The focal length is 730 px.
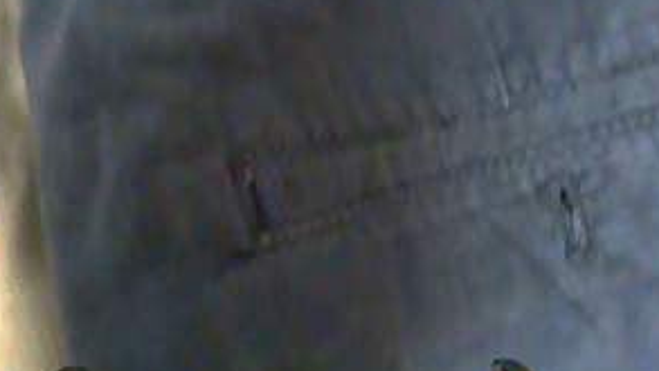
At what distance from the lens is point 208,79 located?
0.148 metres

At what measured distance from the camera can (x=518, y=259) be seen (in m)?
0.155

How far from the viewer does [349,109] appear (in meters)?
0.154

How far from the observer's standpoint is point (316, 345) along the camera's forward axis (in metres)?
0.144

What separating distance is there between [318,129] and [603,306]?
0.229 ft

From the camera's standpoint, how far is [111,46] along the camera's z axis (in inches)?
5.73

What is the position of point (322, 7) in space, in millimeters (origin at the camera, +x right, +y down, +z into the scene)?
(-2, -38, 156)

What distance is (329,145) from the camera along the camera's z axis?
15.2 cm

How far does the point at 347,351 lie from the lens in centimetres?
14.5

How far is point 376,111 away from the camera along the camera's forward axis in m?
0.155

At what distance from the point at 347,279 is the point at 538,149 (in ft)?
0.165

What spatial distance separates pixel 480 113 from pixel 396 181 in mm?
24

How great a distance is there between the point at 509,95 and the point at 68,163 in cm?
9.3

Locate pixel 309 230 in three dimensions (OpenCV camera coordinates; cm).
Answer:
(-0.4, 0.9, 14.8)

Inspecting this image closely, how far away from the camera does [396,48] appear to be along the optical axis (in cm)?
15.8

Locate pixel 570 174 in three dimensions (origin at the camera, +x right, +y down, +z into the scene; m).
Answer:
(0.051, -0.003, 0.158)

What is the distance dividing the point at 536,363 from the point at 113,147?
0.096 m
